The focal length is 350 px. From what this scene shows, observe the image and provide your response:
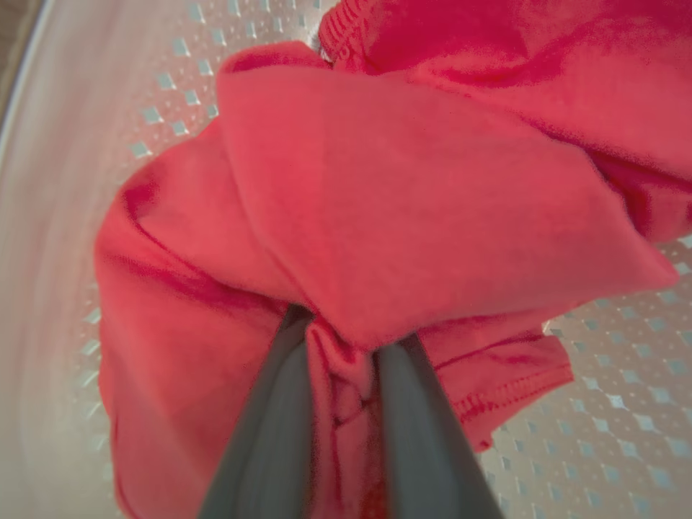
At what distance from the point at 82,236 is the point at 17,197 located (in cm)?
2.7

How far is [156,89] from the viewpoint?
12.5 cm

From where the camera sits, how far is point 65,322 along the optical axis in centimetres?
12.8

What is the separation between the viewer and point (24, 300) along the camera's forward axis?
11.1 cm

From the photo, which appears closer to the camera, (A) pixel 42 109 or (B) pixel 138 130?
(A) pixel 42 109

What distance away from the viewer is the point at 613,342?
143mm

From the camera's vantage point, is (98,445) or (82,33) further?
(98,445)

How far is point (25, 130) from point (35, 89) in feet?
0.037

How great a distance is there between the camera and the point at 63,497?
0.405 ft

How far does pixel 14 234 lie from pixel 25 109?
3.6cm

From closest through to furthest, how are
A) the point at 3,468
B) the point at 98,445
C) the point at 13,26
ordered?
the point at 13,26, the point at 3,468, the point at 98,445

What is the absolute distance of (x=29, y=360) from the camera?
0.118 meters

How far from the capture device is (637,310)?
0.454 feet

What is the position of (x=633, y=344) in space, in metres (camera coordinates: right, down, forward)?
(0.116, 0.035, 0.137)

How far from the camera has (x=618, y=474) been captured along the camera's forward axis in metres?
0.130

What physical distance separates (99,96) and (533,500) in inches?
9.05

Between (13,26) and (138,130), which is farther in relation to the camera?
(138,130)

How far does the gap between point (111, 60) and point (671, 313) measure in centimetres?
21.4

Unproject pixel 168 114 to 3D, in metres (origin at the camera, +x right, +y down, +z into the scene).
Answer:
(-0.069, -0.056, 0.135)

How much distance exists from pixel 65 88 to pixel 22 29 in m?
0.016

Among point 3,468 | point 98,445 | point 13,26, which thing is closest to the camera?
point 13,26

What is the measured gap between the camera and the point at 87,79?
102mm

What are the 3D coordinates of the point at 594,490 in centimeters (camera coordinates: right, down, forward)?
(9.9, 9.2, 13.5)
